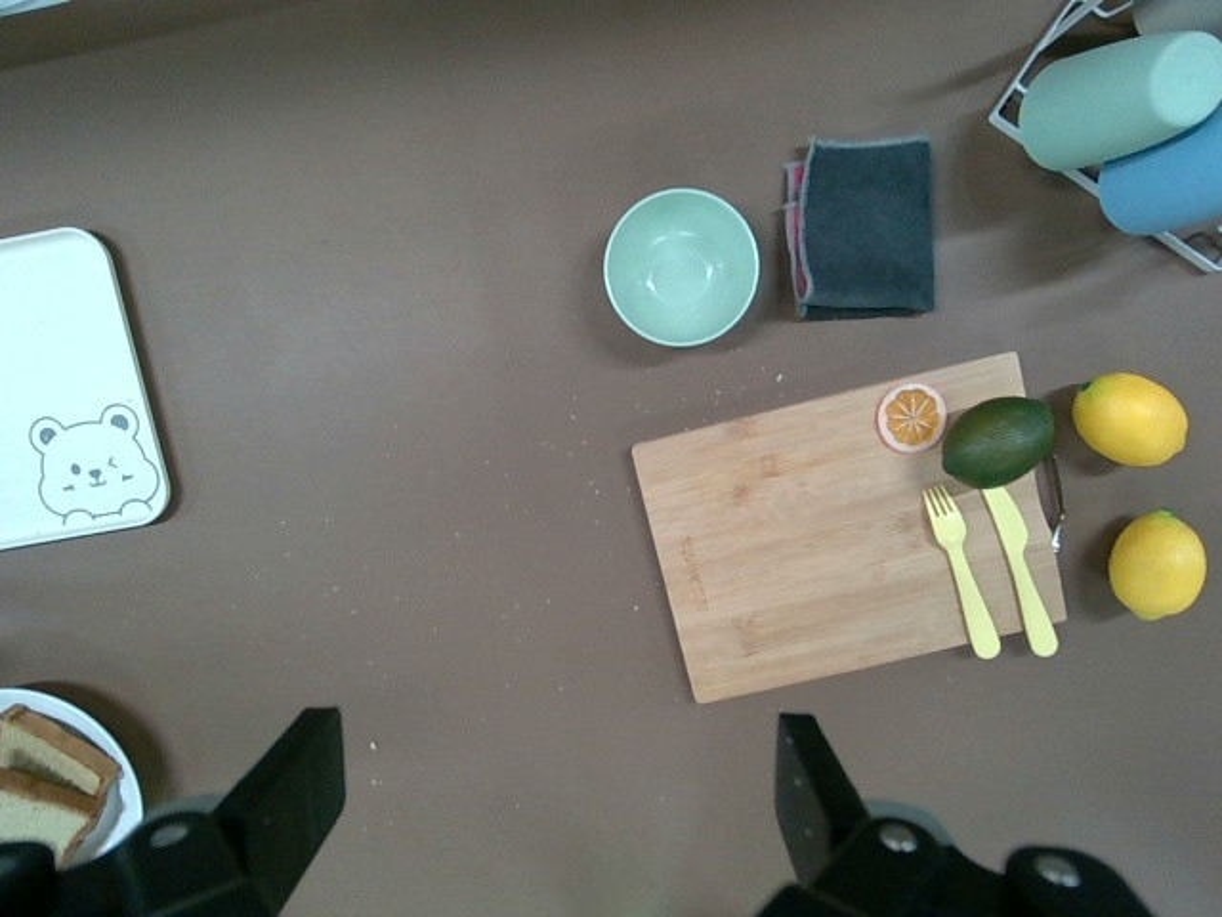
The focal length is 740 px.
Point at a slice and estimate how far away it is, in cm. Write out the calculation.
Location: (909, 419)
Endpoints: (877, 417), (946, 417)
Apparent size = 946 - 877 = 69 px
Actual size: about 5.6 cm
Distance = focal length * actual size / apparent size = 740 * 5.6 / 69 = 60.1 cm
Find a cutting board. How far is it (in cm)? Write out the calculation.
Location: (799, 554)
Endpoints: (823, 398), (886, 662)
Apparent size = sqrt((886 - 823)^2 + (662 - 398)^2) = 271 px
Actual size: about 23.7 cm
Distance = focal length * actual size / apparent size = 740 * 23.7 / 271 = 64.7 cm
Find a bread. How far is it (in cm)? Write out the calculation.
Location: (41, 749)
Endpoints: (48, 780), (64, 731)
Apparent size = sqrt((64 - 48)^2 + (780 - 731)^2) = 52 px
Actual size: about 4.7 cm
Distance = focal length * actual size / apparent size = 740 * 4.7 / 52 = 66.9 cm
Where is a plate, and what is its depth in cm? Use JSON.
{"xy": [125, 807], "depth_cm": 68.6}
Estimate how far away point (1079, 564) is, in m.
0.636
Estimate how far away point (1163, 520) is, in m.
0.592
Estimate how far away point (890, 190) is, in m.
0.592
